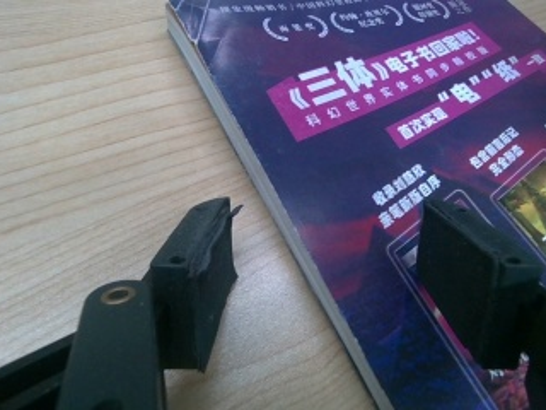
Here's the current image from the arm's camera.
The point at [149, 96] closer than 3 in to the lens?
no
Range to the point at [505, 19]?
7.5 in
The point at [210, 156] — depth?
5.1 in
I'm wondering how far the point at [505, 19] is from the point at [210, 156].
7.0 in
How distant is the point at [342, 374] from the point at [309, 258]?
1.3 in
